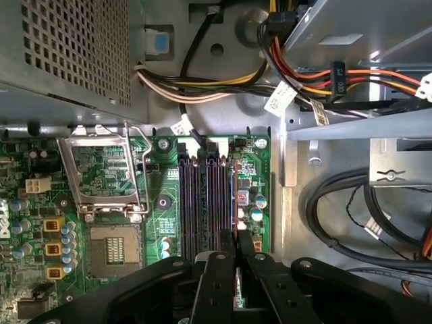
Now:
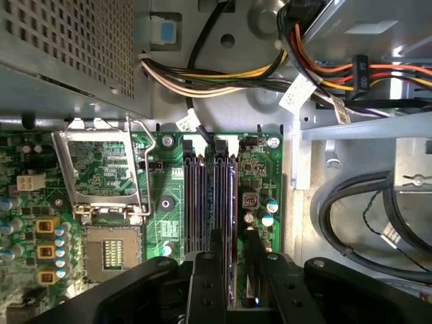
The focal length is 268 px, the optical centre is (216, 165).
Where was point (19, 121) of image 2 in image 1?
[25, 129]
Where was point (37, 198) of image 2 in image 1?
[44, 199]
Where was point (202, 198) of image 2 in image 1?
[196, 196]
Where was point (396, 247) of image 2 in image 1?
[378, 238]
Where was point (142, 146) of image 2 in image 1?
[140, 149]
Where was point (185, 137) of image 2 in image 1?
[179, 140]
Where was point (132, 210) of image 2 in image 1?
[132, 209]
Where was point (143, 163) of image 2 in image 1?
[141, 165]
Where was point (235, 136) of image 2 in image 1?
[226, 138]
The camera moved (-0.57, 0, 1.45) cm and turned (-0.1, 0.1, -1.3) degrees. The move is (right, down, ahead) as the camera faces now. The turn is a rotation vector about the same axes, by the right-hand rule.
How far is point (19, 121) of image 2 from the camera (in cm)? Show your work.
In image 1: (25, 129)
Lens distortion: small
Corrected for the turn = (25, 129) rotated by (0.1, -0.1, 1.3) degrees = (25, 124)
Shift in x = 25 − 19 = 6 px, too small to triangulate
Depth ≈ 18.7 cm
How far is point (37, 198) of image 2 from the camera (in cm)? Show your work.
In image 1: (44, 199)
Lens distortion: small
Corrected for the turn = (44, 199) rotated by (0.1, -0.1, 1.3) degrees = (43, 195)
Shift in x = 43 − 37 = 6 px, too small to triangulate
Depth ≈ 18.5 cm
